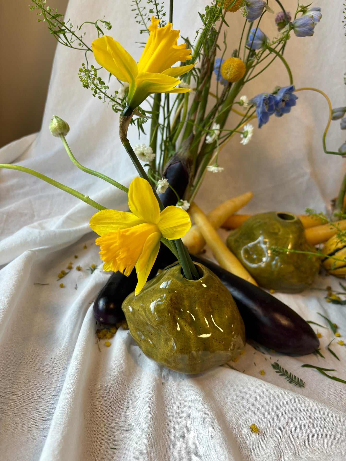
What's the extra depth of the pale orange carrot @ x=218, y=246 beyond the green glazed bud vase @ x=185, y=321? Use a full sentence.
The difference in camera distance, the pale orange carrot @ x=218, y=246 minus the green glazed bud vase @ x=185, y=321, is 0.160 meters.
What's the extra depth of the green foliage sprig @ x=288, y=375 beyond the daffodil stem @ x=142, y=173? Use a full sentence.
The difference in camera distance, the green foliage sprig @ x=288, y=375 minus the daffodil stem @ x=142, y=173, is 0.074 meters.
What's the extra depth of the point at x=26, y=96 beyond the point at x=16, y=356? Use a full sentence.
The difference in camera distance, the point at x=26, y=96 minus the point at x=16, y=356, is 0.280 meters.
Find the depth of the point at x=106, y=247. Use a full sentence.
Measured from the camera, the point at x=106, y=247 is 0.296 meters away.
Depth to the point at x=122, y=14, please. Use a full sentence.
The range from the camera to the point at x=122, y=14 is 0.533 meters.
